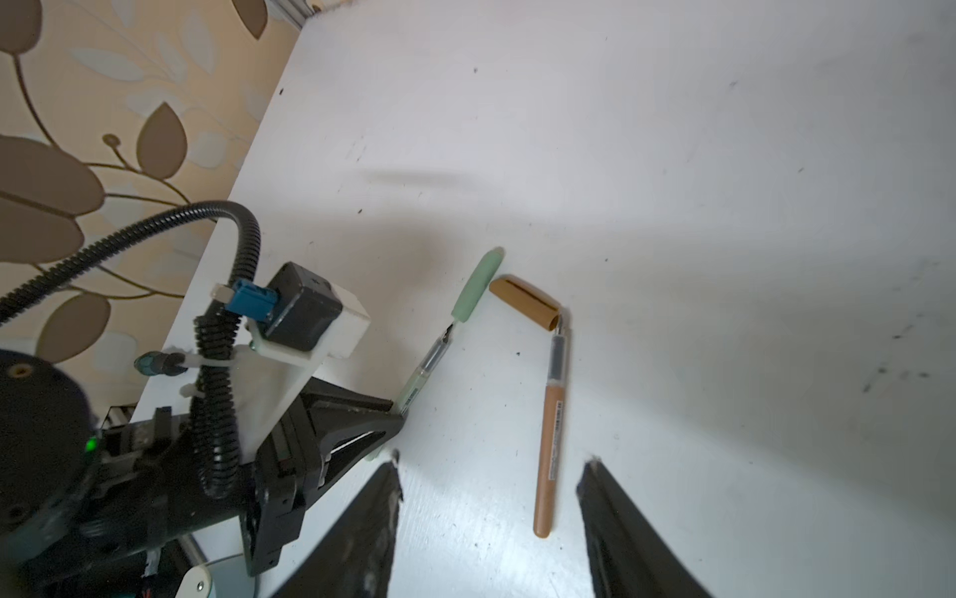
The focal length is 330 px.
does the tan pen at (559, 341) fall within 0.09 m of gripper tips
(yes/no)

no

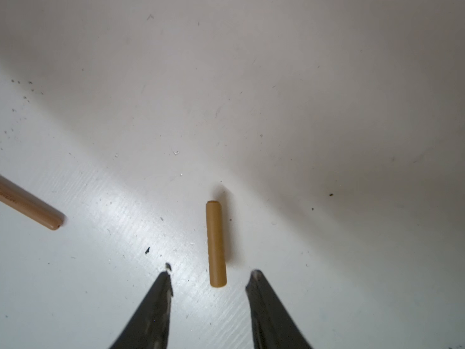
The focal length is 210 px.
does the tan-brown pen cap at (218, 280) fall within 0.16 m of gripper tips
(yes/no)

yes

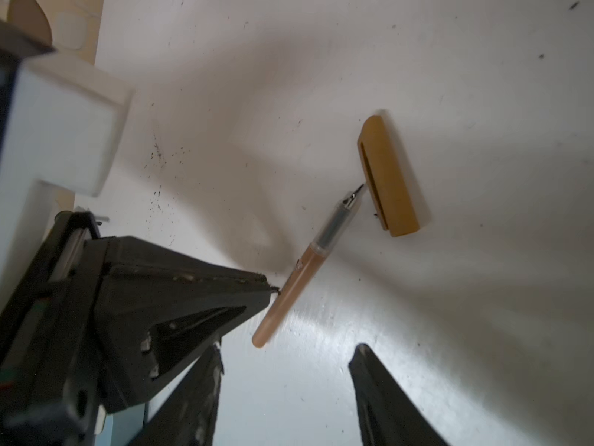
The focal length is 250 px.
does the pen at (309, 264) fall within 0.1 m of gripper tips
(yes/no)

yes

